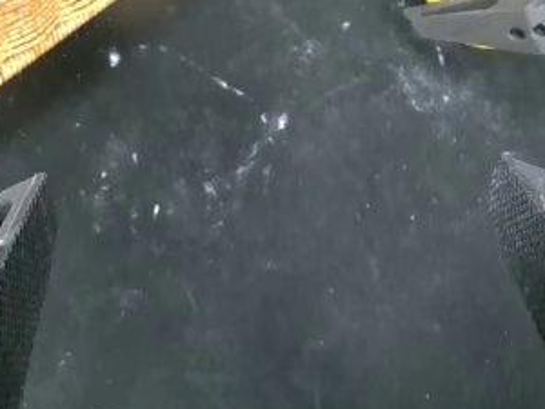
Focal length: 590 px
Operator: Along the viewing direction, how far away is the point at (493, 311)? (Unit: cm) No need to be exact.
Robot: 31 cm
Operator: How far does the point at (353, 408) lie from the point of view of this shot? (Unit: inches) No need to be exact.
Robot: 11 in
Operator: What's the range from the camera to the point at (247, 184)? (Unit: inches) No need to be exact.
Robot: 12 in
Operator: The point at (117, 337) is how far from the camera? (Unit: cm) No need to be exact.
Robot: 27 cm
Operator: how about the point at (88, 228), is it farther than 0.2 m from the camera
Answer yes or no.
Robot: Yes
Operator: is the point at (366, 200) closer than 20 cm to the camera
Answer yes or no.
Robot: No
